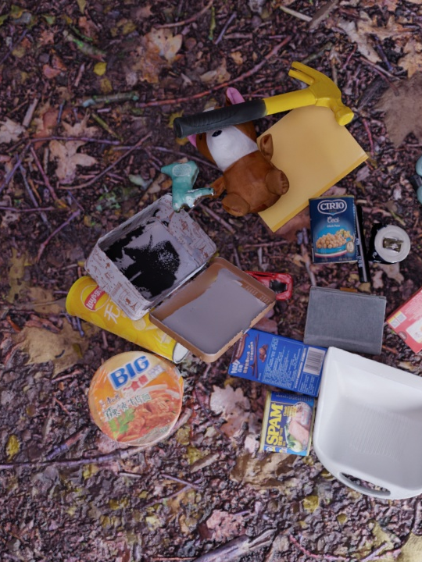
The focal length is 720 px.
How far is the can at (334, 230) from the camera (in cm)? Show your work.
Opposite edges: (333, 196), (333, 263)
Real size parallel to the image plane ≈ 10.9 cm
Size in pixels = 263 − 196 = 67 px
Distance = focal length × real size ÷ size in pixels = 720 × 10.9 ÷ 67 = 117.1 cm
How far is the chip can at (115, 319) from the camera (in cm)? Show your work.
Opposite edges: (70, 287), (179, 363)
Real size parallel to the image plane ≈ 21.9 cm
Size in pixels = √((179 − 70)² + (363 − 287)²) = 133 px
Distance = focal length × real size ÷ size in pixels = 720 × 21.9 ÷ 133 = 118.6 cm
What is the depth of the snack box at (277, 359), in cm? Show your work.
Opposite edges: (234, 352), (321, 374)
Real size parallel to the image plane ≈ 15.1 cm
Size in pixels = √((321 − 234)² + (374 − 352)²) = 90 px
Distance = focal length × real size ÷ size in pixels = 720 × 15.1 ÷ 90 = 120.8 cm
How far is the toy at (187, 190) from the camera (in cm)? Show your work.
Opposite edges: (177, 162), (192, 208)
Real size parallel to the image plane ≈ 7.8 cm
Size in pixels = √((192 − 177)² + (208 − 162)²) = 48 px
Distance = focal length × real size ÷ size in pixels = 720 × 7.8 ÷ 48 = 117.0 cm
